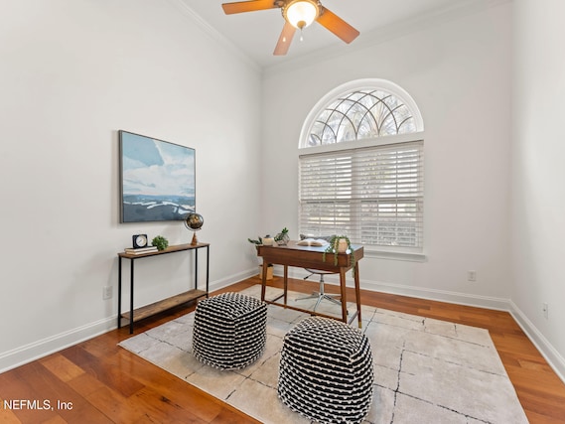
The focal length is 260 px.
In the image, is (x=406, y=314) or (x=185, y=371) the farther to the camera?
(x=406, y=314)

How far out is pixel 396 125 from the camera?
3653 mm

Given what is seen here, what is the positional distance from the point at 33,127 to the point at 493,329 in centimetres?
445

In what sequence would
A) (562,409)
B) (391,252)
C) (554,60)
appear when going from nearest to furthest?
(562,409) < (554,60) < (391,252)

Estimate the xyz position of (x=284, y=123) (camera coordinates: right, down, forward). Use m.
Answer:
(0.04, -1.52, 4.46)

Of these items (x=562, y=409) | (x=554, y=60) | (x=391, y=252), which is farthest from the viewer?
(x=391, y=252)

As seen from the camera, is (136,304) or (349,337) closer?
(349,337)

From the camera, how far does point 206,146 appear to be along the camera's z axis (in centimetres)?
360

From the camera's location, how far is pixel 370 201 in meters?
3.76

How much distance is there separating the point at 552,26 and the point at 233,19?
10.7 feet

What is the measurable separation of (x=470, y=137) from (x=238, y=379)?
3.56 metres

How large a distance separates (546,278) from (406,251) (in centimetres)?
145

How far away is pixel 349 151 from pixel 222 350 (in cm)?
315

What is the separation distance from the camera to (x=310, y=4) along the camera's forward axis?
1948 millimetres

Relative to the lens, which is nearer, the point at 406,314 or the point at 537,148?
the point at 537,148

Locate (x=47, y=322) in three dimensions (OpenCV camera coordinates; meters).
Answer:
(-1.92, 0.90, 2.11)

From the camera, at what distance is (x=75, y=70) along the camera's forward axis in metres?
2.27

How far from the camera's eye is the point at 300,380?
148 centimetres

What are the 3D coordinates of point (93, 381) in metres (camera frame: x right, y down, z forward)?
(-1.29, 1.16, 1.77)

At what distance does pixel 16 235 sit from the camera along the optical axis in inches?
77.3

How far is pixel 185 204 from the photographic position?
3.26 meters

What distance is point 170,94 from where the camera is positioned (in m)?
3.10

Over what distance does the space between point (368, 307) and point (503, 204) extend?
6.43ft
